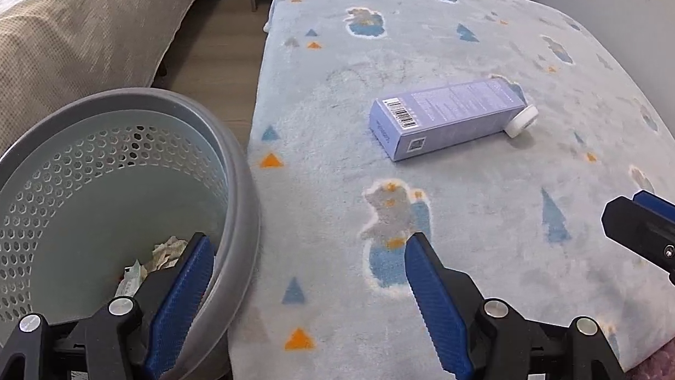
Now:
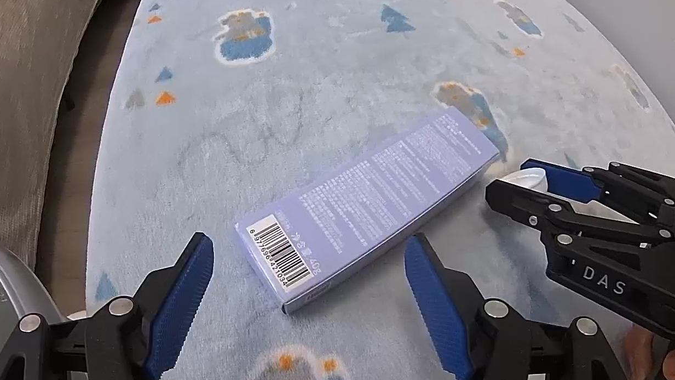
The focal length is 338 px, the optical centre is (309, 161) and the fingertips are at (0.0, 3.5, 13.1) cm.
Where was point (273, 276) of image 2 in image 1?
[396, 122]
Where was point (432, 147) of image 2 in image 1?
[484, 92]
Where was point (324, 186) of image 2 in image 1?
[424, 93]
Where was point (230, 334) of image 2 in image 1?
[358, 166]
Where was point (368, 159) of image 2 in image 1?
[448, 87]
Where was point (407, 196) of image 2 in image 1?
[469, 107]
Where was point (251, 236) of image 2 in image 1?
[384, 104]
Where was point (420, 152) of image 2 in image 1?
[477, 92]
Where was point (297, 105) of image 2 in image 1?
[402, 66]
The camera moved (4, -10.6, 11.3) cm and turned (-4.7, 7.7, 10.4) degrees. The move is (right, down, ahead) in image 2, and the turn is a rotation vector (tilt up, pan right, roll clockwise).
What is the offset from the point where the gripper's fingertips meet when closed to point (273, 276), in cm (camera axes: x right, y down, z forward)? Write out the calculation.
In image 1: (396, 122)
Lens distortion: small
Corrected for the turn = (396, 122) rotated by (4.7, -7.7, -10.4) degrees = (339, 84)
Shift in y = 84 - 276 = -192 px
Pixels from centre = 84 - 161 = -77 px
Depth = (focal length · move down - pixels from centre · move ahead) / shift = (338 · (-10.6) - (-77) · 11.3) / (-192) = (-3582.8 - (-870.1)) / (-192) = -2712.7 / (-192) = 14.1 cm
Right of the camera ≈ -1.6 cm
Down from the camera ≈ 5.0 cm
Offset = (right, down, depth) - fingertips = (-1.6, 5.0, 14.1) - (0.0, 3.5, 13.1) = (-1.6, 1.5, 1.0) cm
Between the fingers? maybe
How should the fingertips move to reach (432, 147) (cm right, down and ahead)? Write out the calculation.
In image 1: (484, 92)
Lens distortion: too large to triangulate
Depth ≈ 17.8 cm
Right of the camera ≈ 6.8 cm
Down from the camera ≈ -0.8 cm
Offset = (right, down, depth) - fingertips = (6.8, -0.8, 17.8) - (0.0, 3.5, 13.1) = (6.8, -4.3, 4.7) cm
Between the fingers? no
